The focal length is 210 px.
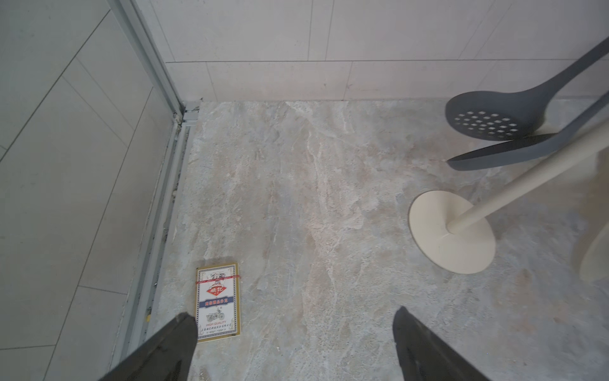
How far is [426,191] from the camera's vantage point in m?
0.392

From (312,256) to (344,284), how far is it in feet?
0.196

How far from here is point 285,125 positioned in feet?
1.496

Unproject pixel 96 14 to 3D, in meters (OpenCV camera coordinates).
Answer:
(-0.269, -0.235, 0.289)

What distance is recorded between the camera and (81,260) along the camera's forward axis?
0.260m

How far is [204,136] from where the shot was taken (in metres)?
0.432

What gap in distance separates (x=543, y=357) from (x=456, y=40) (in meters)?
0.525

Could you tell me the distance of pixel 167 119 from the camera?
0.454 meters

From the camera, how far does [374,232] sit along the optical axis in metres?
0.352

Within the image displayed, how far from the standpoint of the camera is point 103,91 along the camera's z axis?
0.973 feet

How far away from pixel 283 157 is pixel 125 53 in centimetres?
29.3

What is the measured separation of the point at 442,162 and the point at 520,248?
7.06 inches

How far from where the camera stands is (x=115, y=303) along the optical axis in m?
0.307

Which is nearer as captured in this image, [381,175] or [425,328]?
[425,328]

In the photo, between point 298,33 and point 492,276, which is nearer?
point 492,276

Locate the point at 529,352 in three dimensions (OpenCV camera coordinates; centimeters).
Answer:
(31.6, 19.2, 28.6)

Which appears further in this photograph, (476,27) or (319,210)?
(476,27)
